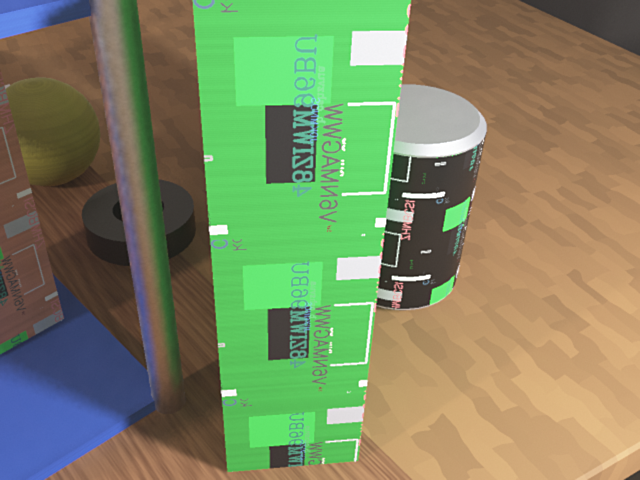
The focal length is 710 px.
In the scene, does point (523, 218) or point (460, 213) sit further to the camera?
point (523, 218)

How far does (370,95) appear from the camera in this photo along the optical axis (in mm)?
214

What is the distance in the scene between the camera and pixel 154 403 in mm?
346

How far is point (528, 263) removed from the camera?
450mm

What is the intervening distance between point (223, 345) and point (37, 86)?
27.5cm

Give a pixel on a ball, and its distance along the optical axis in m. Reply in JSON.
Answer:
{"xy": [53, 129], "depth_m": 0.453}

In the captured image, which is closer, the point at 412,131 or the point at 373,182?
the point at 373,182

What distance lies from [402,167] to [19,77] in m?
0.432

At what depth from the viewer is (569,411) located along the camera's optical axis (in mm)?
357

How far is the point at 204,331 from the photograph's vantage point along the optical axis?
0.392 meters

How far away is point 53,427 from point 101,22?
0.638 ft

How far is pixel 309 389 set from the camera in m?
0.294

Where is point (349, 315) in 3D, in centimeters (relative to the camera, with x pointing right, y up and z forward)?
(1.1, -2.9, 27.0)

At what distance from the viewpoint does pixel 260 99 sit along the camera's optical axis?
8.30 inches

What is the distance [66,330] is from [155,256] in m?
0.121

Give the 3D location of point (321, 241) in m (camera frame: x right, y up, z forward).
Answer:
(0.001, -0.001, 0.247)

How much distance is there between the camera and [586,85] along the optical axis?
0.661 meters
